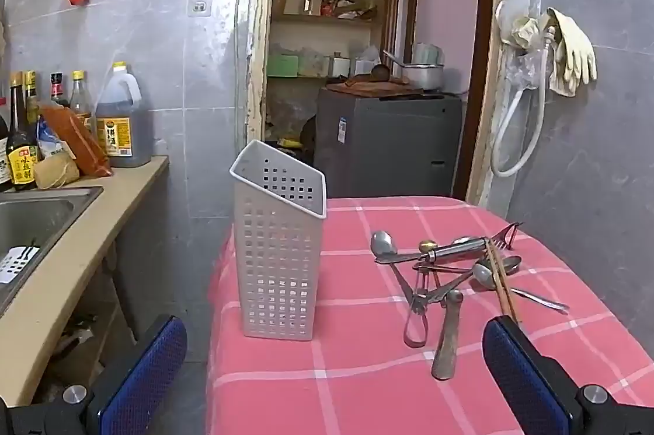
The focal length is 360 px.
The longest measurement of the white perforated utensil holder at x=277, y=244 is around 19 cm.
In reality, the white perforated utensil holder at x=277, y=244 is 7 cm wide.
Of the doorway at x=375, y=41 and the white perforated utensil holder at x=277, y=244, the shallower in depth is the white perforated utensil holder.
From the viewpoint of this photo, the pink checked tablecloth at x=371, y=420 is 24 cm away.
